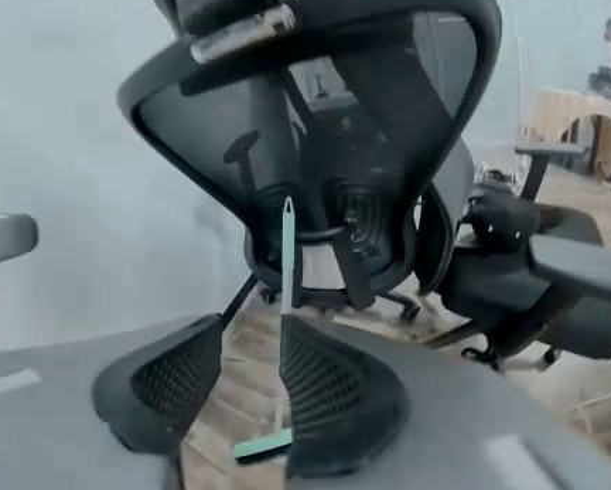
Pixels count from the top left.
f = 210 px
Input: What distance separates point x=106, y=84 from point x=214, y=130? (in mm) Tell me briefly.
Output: Straight-line distance, point x=106, y=84 to point x=214, y=130: 421 mm.
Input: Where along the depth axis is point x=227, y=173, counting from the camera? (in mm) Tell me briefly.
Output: Measured from the camera, point x=227, y=173 is 378 mm away.
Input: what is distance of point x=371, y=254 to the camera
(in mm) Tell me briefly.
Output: The camera sees point x=371, y=254 at a depth of 554 mm.
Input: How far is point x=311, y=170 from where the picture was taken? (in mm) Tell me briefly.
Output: Point x=311, y=170 lies at roughly 379 mm from the camera.
